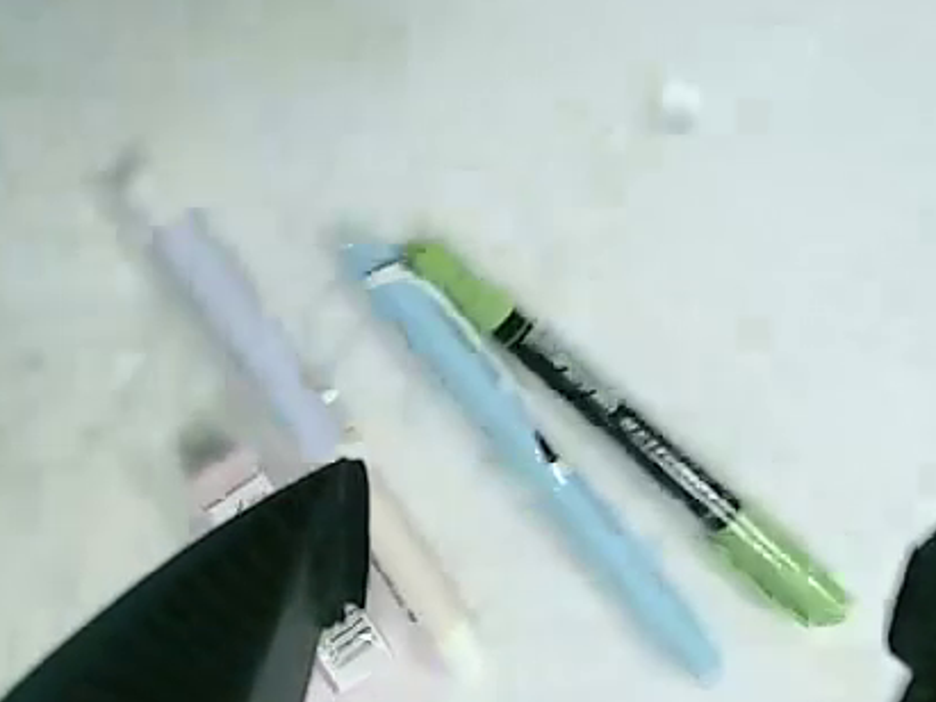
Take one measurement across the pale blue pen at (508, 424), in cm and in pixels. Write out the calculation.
Real size: about 13.6 cm
Endpoints: (356, 240), (715, 674)
Apparent size = sqrt((715 - 356)^2 + (674 - 240)^2) = 563 px
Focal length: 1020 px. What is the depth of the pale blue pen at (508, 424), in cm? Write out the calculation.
Distance = focal length * real size / apparent size = 1020 * 13.6 / 563 = 24.6 cm
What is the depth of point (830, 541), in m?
0.257
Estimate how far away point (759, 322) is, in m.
0.254
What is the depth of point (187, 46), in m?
0.229
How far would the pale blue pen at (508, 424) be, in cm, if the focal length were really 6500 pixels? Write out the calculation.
Distance = focal length * real size / apparent size = 6500 * 13.6 / 563 = 157.0 cm
